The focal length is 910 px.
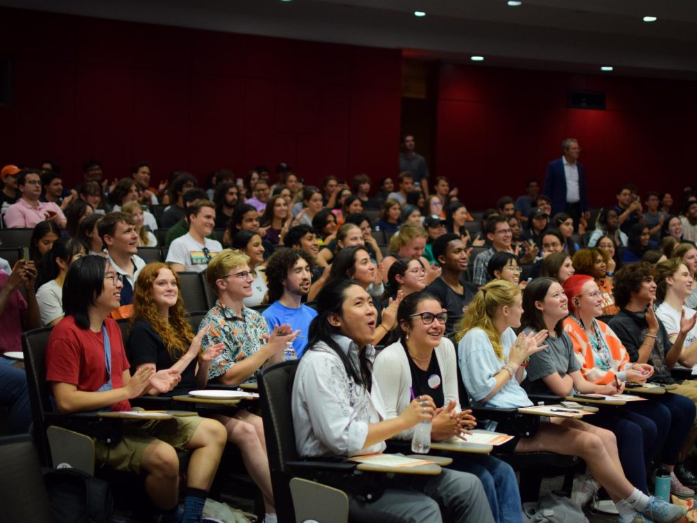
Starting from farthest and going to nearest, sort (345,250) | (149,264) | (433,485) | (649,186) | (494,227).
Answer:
(649,186), (494,227), (345,250), (149,264), (433,485)

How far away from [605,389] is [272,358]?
1641mm

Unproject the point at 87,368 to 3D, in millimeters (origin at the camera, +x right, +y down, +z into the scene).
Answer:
(-982, 403, 3446)

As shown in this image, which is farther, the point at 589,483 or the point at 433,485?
the point at 589,483

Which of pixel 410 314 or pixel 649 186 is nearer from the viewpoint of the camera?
pixel 410 314

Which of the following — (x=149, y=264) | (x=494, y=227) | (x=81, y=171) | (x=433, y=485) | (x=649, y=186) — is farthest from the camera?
(x=649, y=186)

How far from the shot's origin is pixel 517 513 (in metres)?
3.57

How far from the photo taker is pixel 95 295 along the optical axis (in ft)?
11.6

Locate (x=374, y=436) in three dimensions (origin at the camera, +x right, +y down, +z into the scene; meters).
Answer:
(0.09, 0.58, 3.03)

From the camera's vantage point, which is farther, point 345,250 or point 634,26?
point 634,26

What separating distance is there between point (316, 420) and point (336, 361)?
0.70ft

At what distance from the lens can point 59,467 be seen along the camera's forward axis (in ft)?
10.2

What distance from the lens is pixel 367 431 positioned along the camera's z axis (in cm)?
302

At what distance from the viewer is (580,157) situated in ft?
51.0

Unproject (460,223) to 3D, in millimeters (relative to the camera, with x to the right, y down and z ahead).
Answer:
(1149, -396, 9341)

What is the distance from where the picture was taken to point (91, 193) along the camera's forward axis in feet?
26.3

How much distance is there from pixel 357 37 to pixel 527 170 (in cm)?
403

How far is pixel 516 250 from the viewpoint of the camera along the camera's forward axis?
8509mm

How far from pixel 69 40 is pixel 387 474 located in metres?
9.33

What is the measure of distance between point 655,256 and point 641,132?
9.74 meters

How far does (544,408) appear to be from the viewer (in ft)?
12.6

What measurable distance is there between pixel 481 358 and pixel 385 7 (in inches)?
318

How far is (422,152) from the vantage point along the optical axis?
15.1m
